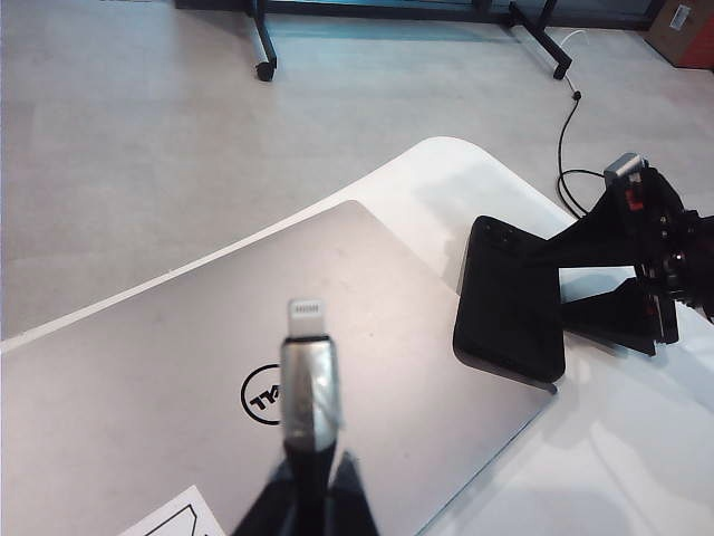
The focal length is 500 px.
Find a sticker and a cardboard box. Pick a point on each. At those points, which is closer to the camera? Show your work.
Sticker: pixel (261, 385), depth ≈ 31.8 cm
Cardboard box: pixel (681, 34), depth ≈ 246.9 cm
Comparison: 31.8 < 246.9
Answer: sticker
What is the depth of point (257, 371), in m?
0.32
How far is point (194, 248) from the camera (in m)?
1.28
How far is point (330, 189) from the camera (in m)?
1.52
